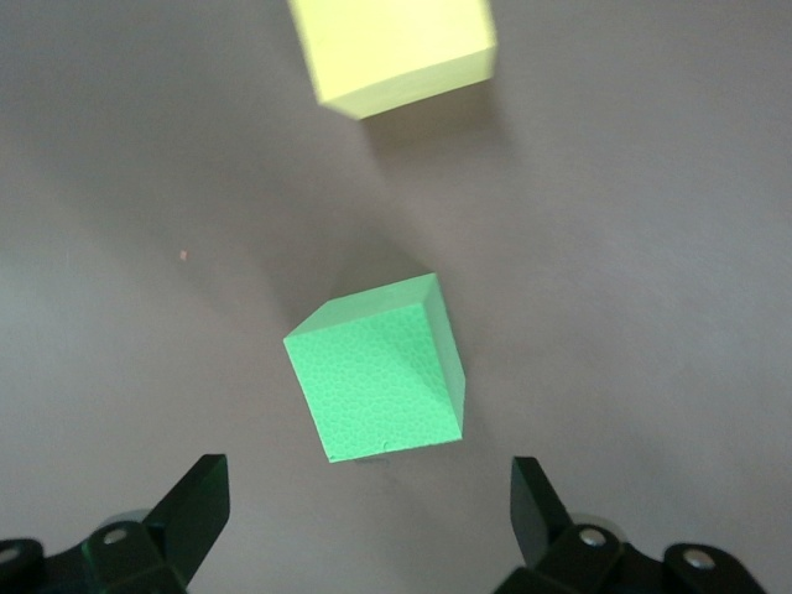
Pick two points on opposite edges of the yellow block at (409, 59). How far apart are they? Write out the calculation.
Real size ≈ 6.8 cm
Edges: (306, 59), (493, 59)
Size in the image = 493 - 306 = 187 px
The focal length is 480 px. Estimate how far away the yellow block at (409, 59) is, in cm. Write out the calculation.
Depth = focal length * real size / size in the image = 480 * 6.8 / 187 = 17.5 cm
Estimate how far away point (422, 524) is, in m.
0.284
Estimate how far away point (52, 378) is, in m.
0.297
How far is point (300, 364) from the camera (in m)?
0.194
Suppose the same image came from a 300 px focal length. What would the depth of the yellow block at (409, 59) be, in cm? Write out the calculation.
Depth = focal length * real size / size in the image = 300 * 6.8 / 187 = 10.9 cm
